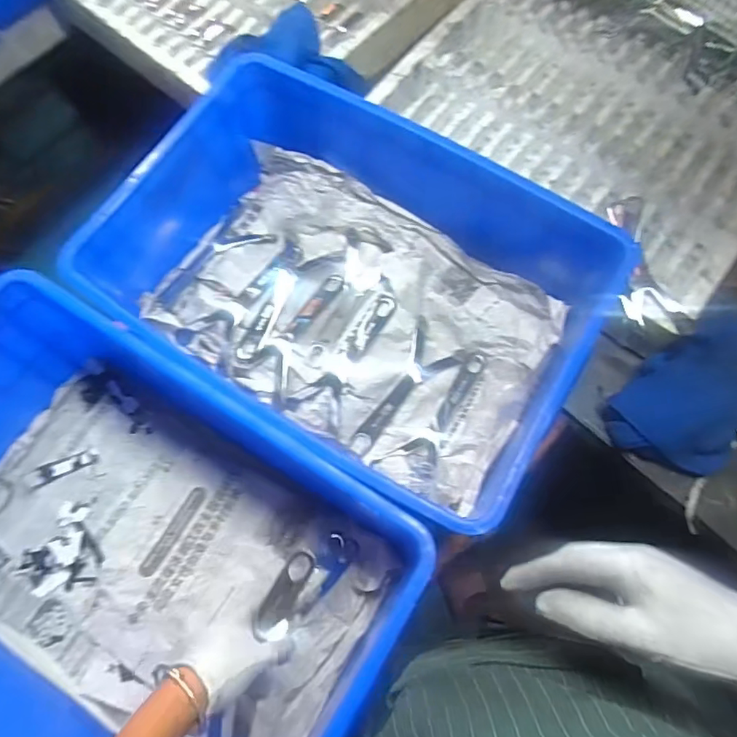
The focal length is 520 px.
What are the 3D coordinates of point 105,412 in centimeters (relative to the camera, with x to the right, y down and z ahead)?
(-34.5, 5.8, 68.9)

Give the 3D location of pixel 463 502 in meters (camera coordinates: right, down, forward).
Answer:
(0.103, 0.145, 0.570)

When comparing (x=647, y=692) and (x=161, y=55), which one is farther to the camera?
(x=161, y=55)

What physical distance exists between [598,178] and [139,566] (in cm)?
78.3

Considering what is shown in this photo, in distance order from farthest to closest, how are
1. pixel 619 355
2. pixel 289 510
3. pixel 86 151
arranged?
pixel 86 151
pixel 619 355
pixel 289 510

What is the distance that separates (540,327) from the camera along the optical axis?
24.01 inches

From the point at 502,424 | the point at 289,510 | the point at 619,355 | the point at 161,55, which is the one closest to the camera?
the point at 502,424

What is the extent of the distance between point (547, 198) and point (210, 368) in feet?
1.45

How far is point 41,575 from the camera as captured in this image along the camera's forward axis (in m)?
0.61

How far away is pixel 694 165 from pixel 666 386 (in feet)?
1.16

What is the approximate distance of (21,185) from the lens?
153.1 cm

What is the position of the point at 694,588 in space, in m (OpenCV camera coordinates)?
(0.190, 0.128, 0.306)

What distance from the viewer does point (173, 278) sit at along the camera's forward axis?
698mm

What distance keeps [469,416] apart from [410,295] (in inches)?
6.83

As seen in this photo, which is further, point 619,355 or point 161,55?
point 161,55

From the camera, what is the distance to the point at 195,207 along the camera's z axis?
0.76 meters

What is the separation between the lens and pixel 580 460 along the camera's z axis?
71.8 cm

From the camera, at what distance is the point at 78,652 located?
58.7 centimetres

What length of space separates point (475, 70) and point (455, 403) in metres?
0.51

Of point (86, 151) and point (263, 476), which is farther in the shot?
point (86, 151)

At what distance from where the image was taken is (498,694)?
31.3 cm

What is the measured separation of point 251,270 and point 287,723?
513mm

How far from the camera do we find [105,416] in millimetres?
688
